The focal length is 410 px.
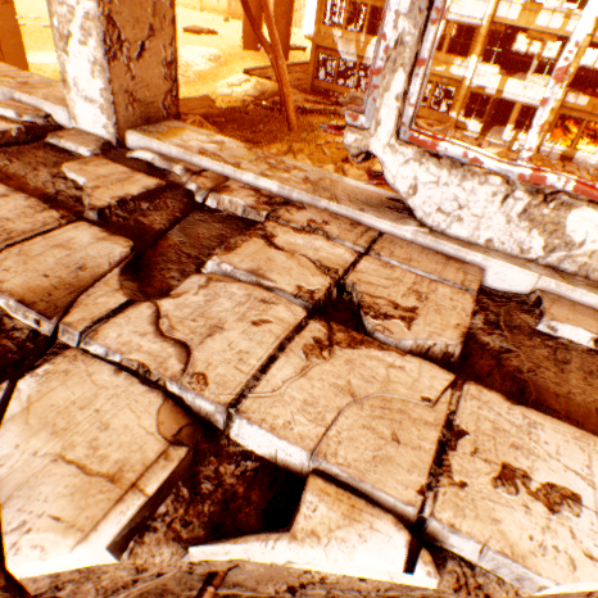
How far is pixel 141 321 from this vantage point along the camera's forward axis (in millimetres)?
1383

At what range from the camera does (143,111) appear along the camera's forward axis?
2.74 m

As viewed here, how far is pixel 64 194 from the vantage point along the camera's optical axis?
2.14 m

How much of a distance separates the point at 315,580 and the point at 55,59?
1221 inches

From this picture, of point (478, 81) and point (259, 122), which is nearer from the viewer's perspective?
point (259, 122)

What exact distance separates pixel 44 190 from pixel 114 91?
2.55 feet

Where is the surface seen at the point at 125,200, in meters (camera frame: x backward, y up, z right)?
(-2.07, 0.48, -0.85)

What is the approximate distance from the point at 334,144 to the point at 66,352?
1555cm

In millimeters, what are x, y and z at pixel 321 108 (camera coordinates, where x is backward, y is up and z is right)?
(-21286, 9827, 1213)

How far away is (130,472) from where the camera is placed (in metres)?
0.98

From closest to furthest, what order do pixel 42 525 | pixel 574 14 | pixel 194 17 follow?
pixel 42 525
pixel 574 14
pixel 194 17

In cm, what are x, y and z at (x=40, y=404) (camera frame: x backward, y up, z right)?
(-110, -28, -67)

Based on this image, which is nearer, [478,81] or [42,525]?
[42,525]

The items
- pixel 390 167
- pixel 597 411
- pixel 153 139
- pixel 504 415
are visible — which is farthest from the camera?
pixel 153 139

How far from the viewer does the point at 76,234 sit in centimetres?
176

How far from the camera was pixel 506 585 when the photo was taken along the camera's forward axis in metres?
0.93

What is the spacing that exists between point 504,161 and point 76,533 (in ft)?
6.99

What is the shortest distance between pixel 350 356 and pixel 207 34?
49.2 metres

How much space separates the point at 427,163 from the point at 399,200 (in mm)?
351

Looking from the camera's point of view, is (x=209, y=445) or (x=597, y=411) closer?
(x=209, y=445)

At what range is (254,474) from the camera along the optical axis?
112 centimetres

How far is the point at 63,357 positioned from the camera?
1.24m

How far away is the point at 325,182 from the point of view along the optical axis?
96.4 inches
